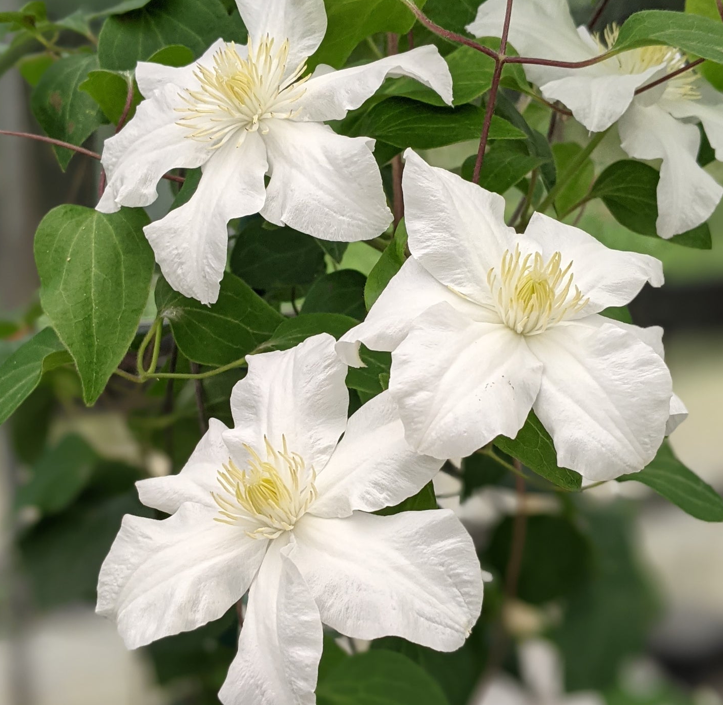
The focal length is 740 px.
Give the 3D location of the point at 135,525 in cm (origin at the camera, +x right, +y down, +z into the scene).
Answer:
(-9, 7, 31)

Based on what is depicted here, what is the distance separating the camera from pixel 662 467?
408 mm

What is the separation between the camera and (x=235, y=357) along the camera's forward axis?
1.18ft

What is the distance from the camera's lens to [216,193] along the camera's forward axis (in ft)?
1.01

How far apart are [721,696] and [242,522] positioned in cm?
133

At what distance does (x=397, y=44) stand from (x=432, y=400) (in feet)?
0.76

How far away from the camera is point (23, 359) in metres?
0.35

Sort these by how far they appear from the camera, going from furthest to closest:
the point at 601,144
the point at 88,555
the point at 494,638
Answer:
the point at 494,638
the point at 88,555
the point at 601,144

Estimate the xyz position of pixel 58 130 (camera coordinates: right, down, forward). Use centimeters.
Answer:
(-17, -12, 40)

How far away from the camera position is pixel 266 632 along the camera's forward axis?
28cm

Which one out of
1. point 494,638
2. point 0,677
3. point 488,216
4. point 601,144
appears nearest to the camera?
point 488,216

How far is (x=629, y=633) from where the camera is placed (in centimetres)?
100

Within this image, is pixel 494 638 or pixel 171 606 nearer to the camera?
pixel 171 606

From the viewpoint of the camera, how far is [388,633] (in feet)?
0.87

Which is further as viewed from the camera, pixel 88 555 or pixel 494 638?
pixel 494 638

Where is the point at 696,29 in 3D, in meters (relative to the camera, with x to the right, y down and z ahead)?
(0.14, -0.13, 0.31)

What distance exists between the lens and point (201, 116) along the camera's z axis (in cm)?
33

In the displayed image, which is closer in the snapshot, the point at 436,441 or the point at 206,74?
the point at 436,441

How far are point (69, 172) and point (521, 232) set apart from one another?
0.51 m

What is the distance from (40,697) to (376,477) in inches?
39.8

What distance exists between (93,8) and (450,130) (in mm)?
503

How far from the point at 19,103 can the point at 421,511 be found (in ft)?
2.48

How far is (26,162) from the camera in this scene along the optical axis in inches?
34.8
